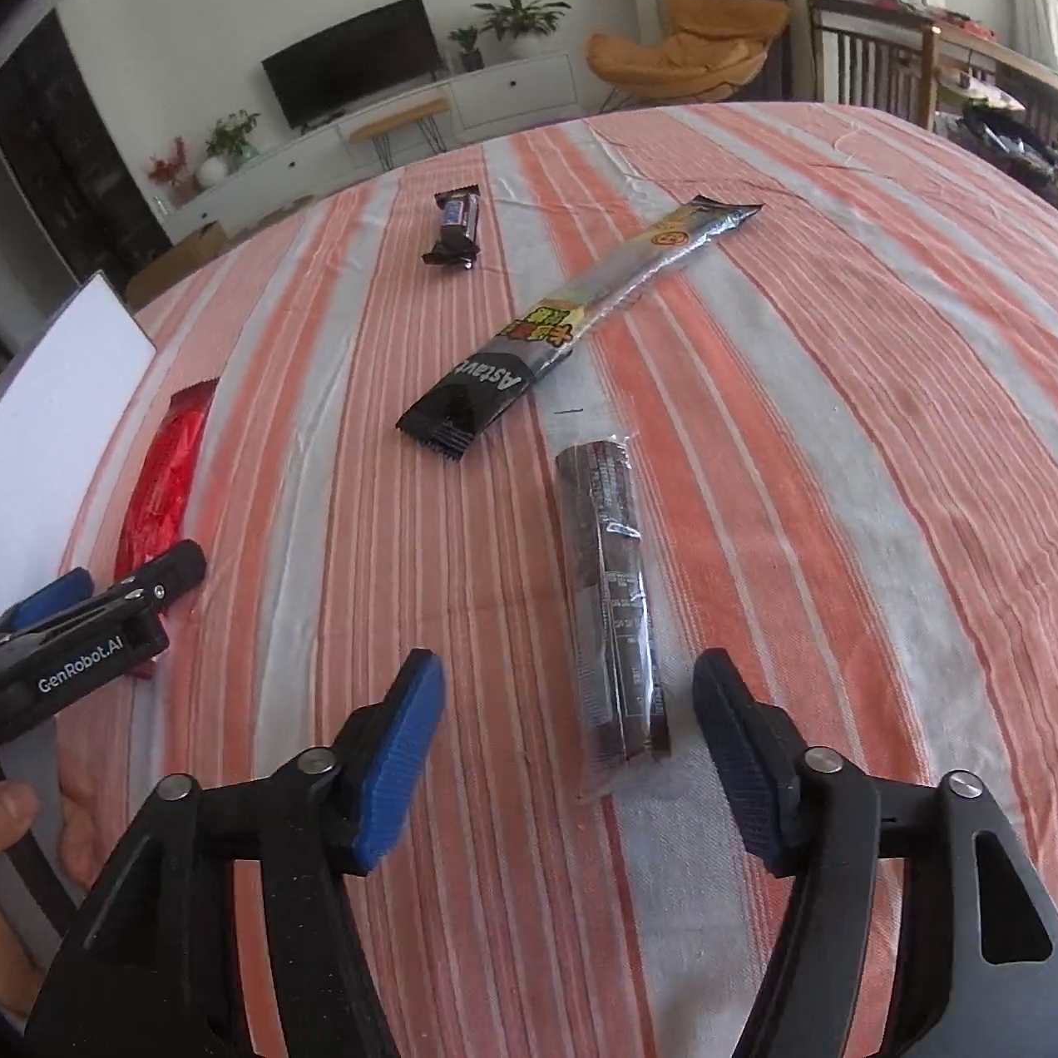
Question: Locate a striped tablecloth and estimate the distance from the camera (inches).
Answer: (903, 477), 5.5 inches

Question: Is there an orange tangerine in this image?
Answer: No

